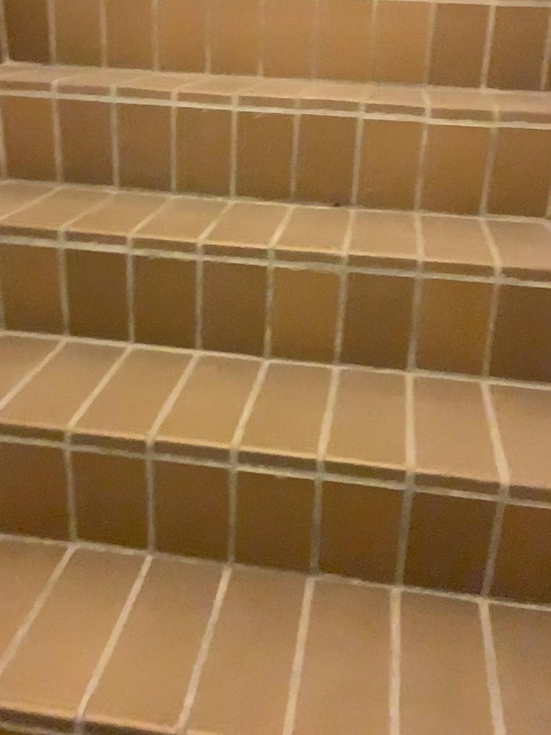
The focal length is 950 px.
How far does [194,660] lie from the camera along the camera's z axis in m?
1.08

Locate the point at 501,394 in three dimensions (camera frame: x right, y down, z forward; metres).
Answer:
(0.32, 0.04, 1.37)

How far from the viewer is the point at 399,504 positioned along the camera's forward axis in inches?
46.0

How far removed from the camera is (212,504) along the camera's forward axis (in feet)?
3.97

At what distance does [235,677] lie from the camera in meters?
1.06

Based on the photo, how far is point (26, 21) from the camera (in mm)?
1821

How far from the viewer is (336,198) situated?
63.2 inches

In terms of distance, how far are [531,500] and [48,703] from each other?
1.91ft

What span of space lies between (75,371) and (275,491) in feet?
1.20

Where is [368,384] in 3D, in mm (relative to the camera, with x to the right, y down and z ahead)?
(131, 24, 1369)

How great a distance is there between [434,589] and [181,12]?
3.82ft

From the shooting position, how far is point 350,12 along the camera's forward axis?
174 centimetres

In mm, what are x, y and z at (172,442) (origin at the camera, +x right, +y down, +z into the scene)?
(-128, 93, 1192)

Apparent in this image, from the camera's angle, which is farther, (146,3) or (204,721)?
(146,3)

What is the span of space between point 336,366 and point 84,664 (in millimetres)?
567

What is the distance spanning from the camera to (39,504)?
49.2 inches

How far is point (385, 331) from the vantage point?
1392 millimetres

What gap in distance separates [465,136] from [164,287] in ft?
1.82

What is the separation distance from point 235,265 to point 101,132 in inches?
16.7
